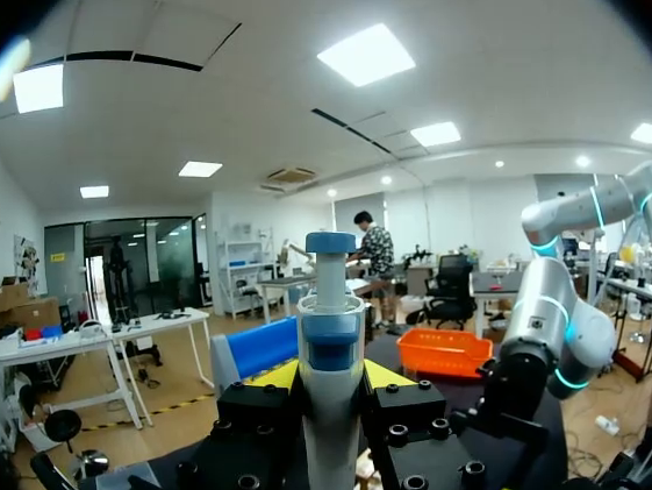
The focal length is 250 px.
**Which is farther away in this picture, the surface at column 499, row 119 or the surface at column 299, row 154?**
The surface at column 299, row 154.

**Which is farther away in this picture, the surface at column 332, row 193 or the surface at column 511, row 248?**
The surface at column 332, row 193.

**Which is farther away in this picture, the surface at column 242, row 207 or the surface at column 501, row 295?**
The surface at column 242, row 207.

